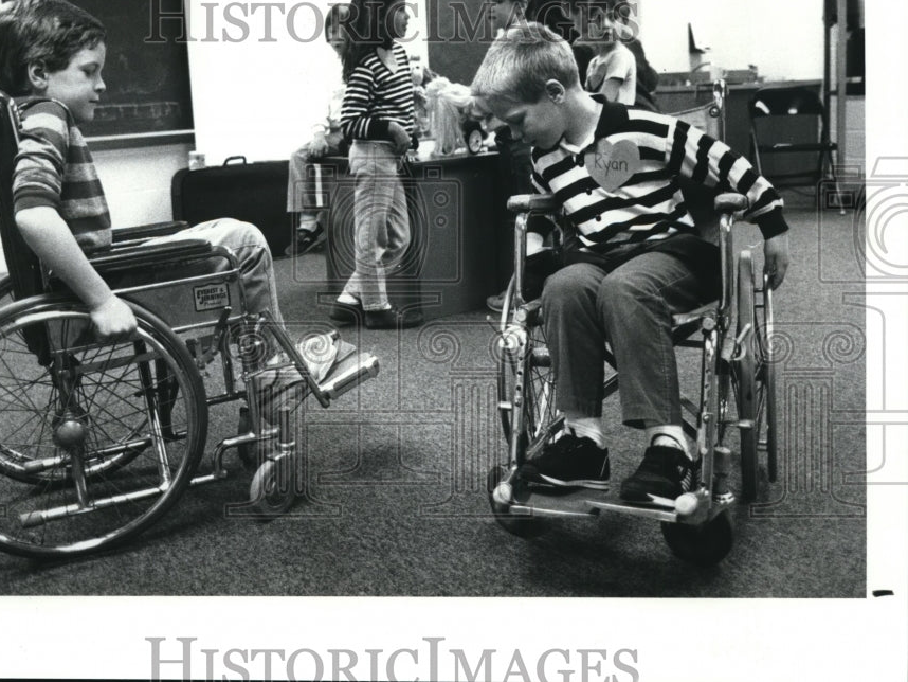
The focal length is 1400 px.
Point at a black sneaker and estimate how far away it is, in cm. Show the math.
Pixel: (570, 464)
Endpoints: (523, 464), (610, 464)
Apparent size = 610 − 523 = 87 px
True size ≈ 17.6 cm
Depth = focal length × true size / apparent size = 1400 × 17.6 / 87 = 283.2 cm
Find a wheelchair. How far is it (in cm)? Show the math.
Pixel: (706, 413)
Endpoints: (528, 536), (752, 252)
Apparent size = √((752 − 528)² + (536 − 252)²) = 362 px
True size ≈ 73.6 cm
Depth = focal length × true size / apparent size = 1400 × 73.6 / 362 = 284.6 cm
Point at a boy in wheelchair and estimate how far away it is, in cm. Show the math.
Pixel: (616, 256)
Endpoints: (557, 36), (650, 502)
Apparent size = √((650 − 557)² + (502 − 36)²) = 475 px
True size ≈ 97.5 cm
Depth = focal length × true size / apparent size = 1400 × 97.5 / 475 = 287.4 cm
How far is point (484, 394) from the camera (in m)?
3.59
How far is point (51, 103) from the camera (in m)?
2.83
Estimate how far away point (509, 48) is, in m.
2.92
